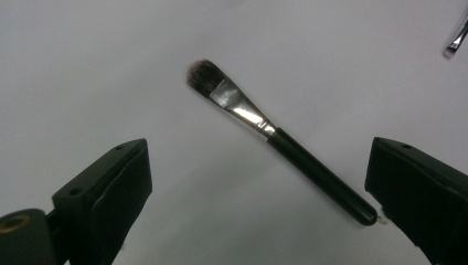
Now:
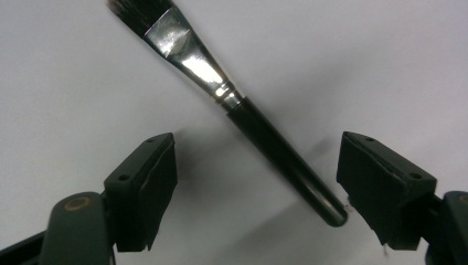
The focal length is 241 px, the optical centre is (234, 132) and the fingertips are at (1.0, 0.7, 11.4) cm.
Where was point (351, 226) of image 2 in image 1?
[384, 227]
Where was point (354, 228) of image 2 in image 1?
[387, 229]
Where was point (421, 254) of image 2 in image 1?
out of view
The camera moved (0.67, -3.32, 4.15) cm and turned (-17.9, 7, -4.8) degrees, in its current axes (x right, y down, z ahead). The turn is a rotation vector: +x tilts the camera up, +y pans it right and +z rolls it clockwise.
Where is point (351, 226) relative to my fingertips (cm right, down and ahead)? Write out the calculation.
Match in image 1: (384, 227)
Lens distortion: small
With the camera's turn undone = (384, 227) rotated by (17.9, -7, 4.8) degrees = (333, 153)
Shift in y = 153 − 226 = -73 px
Pixels from centre = 153 − 132 = 21 px
Depth = (focal length × move down − pixels from centre × move ahead) / shift = (241 × (-3.32) − 21 × 4.15) / (-73) = (-800.12 − 87.15) / (-73) = -887.27 / (-73) = 12.2 cm
Right of the camera = (x − centre x) × depth / focal length = (351 − 234) × 12.2 / 241 = 5.9 cm
Down from the camera = (y − centre y) × depth / focal length = (226 − 132) × 12.2 / 241 = 4.8 cm
From the fingertips = (right, down, depth) − fingertips = (5.9, 4.8, 12.2) − (1.0, 0.7, 11.4) = (4.9, 4.1, 0.8) cm
If I closed now, would that point be between the fingertips? no
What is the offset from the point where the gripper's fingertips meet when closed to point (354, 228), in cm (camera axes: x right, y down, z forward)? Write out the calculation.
Match in image 1: (387, 229)
Lens distortion: small
With the camera's turn undone = (387, 229) rotated by (17.9, -7, 4.8) degrees = (335, 155)
Shift in y = 155 − 228 = -73 px
Pixels from centre = 155 − 132 = 23 px
Depth = (focal length × move down − pixels from centre × move ahead) / shift = (241 × (-3.32) − 23 × 4.15) / (-73) = (-800.12 − 95.45) / (-73) = -895.57 / (-73) = 12.3 cm
Right of the camera = (x − centre x) × depth / focal length = (354 − 234) × 12.3 / 241 = 6.1 cm
Down from the camera = (y − centre y) × depth / focal length = (228 − 132) × 12.3 / 241 = 4.9 cm
From the fingertips = (right, down, depth) − fingertips = (6.1, 4.9, 12.3) − (1.0, 0.7, 11.4) = (5.1, 4.2, 0.9) cm
If I closed now, would that point be between the fingertips? no
